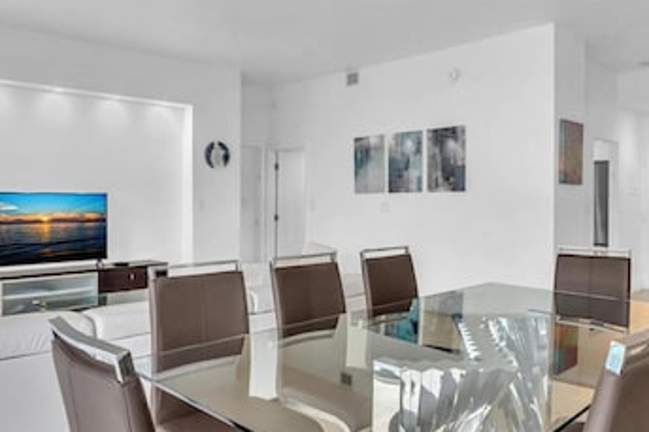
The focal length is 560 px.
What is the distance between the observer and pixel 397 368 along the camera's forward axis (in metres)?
1.79

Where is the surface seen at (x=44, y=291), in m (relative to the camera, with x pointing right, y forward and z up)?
(-2.51, 5.23, -0.68)

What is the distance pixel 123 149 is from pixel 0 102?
118 cm

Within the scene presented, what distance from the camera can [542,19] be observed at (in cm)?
452

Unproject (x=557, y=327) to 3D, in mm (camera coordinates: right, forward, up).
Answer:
(1076, 2495, -511)

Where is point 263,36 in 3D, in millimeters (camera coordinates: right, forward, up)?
(-556, 5230, 1677)

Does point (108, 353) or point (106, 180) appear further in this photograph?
point (106, 180)

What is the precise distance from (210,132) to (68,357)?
5.59 meters

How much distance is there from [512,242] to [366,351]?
3.11 metres

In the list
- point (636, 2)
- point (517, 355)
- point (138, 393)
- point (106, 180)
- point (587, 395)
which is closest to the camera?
point (138, 393)

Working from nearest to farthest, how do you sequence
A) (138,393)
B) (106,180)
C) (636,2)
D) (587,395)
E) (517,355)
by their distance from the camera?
1. (138,393)
2. (587,395)
3. (517,355)
4. (636,2)
5. (106,180)

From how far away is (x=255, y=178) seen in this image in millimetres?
7884

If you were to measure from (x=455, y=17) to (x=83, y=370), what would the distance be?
428cm

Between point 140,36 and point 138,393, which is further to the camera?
point 140,36

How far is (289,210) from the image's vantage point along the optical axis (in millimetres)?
7759

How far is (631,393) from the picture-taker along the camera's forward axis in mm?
950

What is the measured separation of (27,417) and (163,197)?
13.6 feet

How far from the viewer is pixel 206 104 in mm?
6407

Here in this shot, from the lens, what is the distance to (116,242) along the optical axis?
6.00 metres

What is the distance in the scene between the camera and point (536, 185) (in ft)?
15.6

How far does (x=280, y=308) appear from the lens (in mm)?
2690

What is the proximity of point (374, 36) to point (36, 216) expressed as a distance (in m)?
3.59

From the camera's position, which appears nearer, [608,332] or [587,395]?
[587,395]
